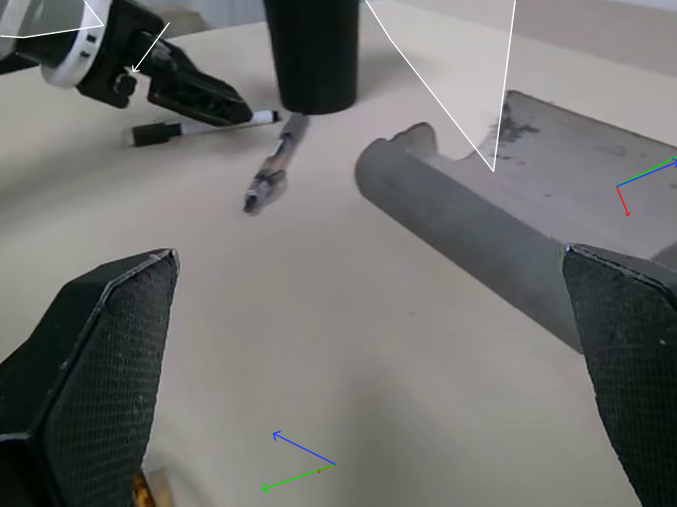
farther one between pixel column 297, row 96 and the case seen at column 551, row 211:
Pixel column 297, row 96.
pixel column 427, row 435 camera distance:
18.5 centimeters.
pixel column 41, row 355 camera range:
6.2 centimeters.
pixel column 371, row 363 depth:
21.5 centimeters.
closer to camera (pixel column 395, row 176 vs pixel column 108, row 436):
Pixel column 108, row 436.
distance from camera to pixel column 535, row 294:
23.3 centimeters.
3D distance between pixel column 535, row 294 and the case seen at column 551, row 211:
7.4 centimeters.
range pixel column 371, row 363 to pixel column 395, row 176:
10.7 centimeters.
